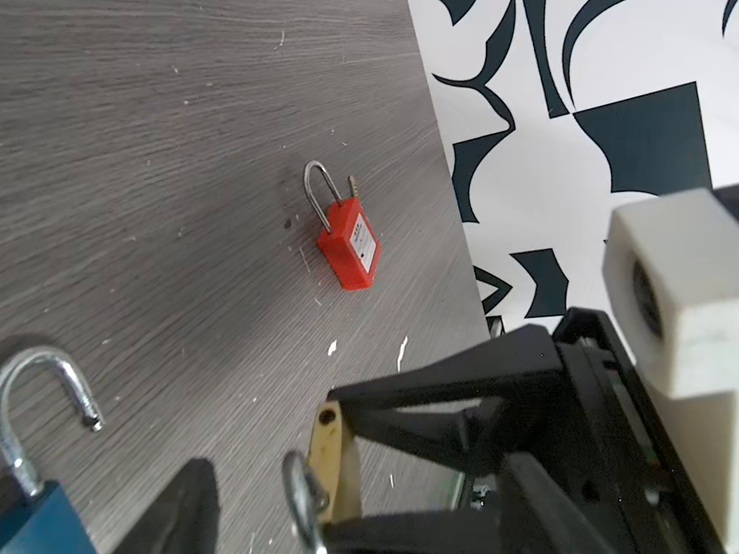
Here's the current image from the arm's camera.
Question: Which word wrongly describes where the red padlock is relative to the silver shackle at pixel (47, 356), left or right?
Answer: Left

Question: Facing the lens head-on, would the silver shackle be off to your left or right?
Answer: Right

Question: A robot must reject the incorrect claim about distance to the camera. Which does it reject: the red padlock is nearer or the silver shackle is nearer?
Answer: The red padlock is nearer

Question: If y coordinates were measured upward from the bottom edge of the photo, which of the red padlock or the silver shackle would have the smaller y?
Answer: The silver shackle

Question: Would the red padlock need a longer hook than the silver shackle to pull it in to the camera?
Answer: Yes

